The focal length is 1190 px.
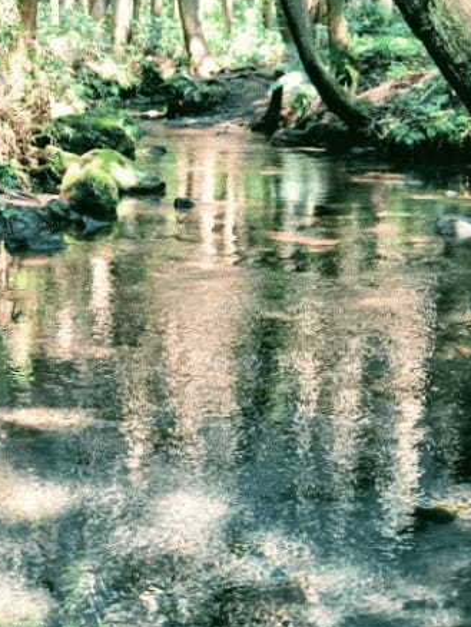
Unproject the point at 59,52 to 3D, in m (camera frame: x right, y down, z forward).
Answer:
(-2.98, -4.42, 19.90)

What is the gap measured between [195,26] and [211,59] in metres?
1.15

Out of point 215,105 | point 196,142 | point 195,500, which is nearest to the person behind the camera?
point 195,500

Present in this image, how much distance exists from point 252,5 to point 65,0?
1815 cm

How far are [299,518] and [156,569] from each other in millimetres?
829

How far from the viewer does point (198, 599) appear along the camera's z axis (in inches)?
183

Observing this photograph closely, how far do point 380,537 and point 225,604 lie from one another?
3.05 feet

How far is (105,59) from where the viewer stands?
93.3 ft

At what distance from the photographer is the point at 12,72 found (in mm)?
14870

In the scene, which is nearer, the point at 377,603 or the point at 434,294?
the point at 377,603

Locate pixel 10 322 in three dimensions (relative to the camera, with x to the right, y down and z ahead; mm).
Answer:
(-1746, 73, 9173)

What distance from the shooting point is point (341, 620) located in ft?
14.7

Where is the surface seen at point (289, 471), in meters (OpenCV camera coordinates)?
(0.27, 0.80, 6.04)

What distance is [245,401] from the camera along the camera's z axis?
7207mm

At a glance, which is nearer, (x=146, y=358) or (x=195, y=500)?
(x=195, y=500)

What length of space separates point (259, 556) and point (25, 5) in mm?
12976

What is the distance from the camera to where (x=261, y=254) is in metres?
11.9

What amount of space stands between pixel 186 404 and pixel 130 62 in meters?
25.8

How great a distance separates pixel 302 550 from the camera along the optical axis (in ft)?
16.7

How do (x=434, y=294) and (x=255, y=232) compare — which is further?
(x=255, y=232)

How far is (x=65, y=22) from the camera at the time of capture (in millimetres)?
27042

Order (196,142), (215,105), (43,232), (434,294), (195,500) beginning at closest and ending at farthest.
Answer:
(195,500) → (434,294) → (43,232) → (196,142) → (215,105)

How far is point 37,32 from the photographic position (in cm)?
1895
